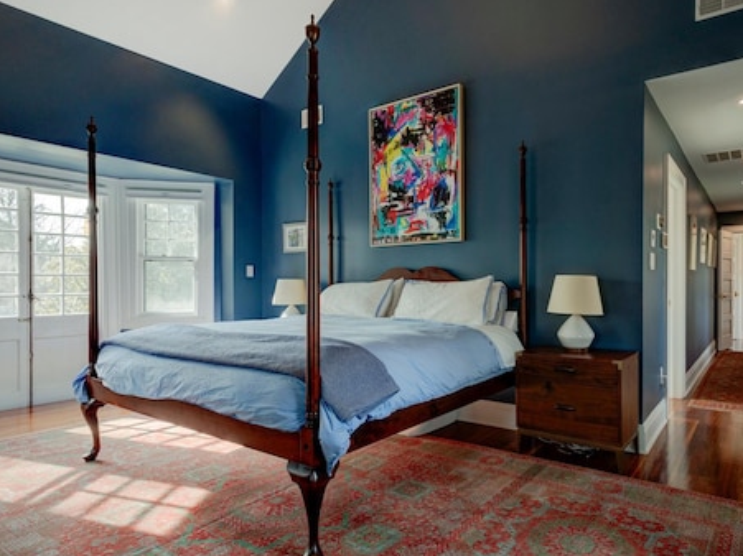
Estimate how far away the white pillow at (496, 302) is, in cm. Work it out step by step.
Edges: (499, 280), (495, 324)
Actual size ≈ 32.2 cm
Size in the image = √((499 − 495)² + (324 − 280)²) = 44 px
Focal length ≈ 500 px
Distance = focal length × actual size ÷ size in the image = 500 × 32.2 ÷ 44 = 365.9 cm
